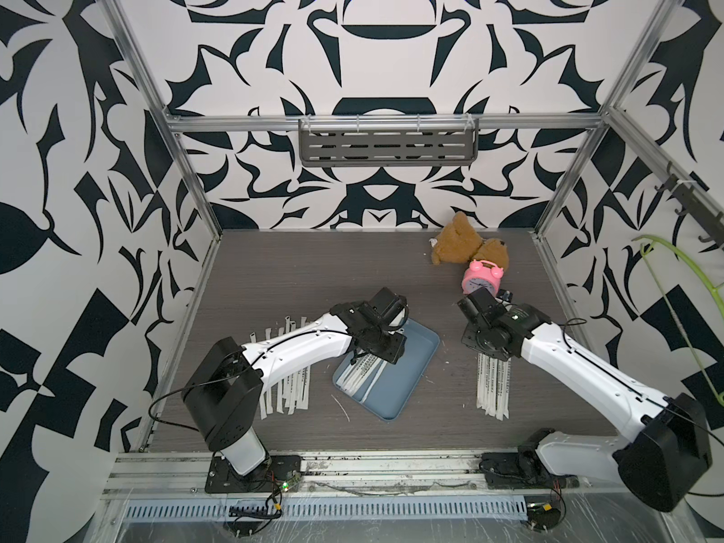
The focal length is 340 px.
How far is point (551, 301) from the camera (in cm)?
106.9
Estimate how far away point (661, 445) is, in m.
0.40
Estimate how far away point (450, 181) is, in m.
1.13
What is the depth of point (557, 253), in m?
1.19
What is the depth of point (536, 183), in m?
1.13
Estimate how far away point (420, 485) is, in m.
0.75
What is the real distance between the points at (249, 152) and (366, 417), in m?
0.81
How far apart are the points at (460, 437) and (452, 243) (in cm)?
54.8
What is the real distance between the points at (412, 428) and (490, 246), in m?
0.58
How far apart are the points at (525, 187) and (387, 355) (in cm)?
77.8
